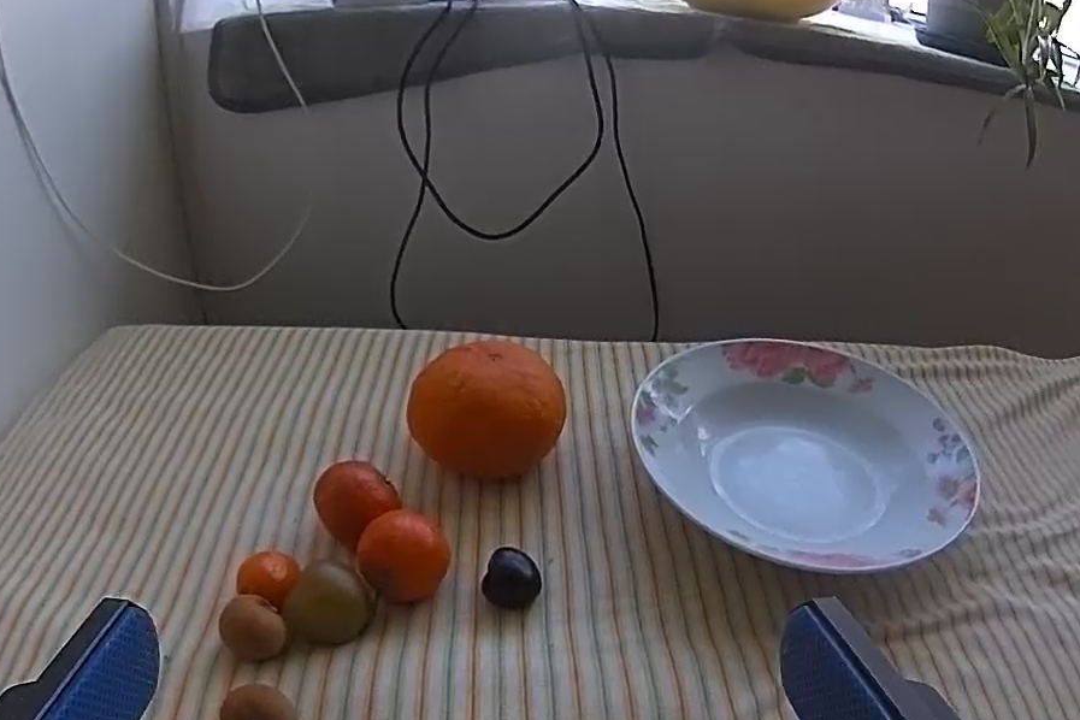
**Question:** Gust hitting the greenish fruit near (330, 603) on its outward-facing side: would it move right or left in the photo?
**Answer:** right

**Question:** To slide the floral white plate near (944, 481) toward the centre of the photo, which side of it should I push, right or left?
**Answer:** right

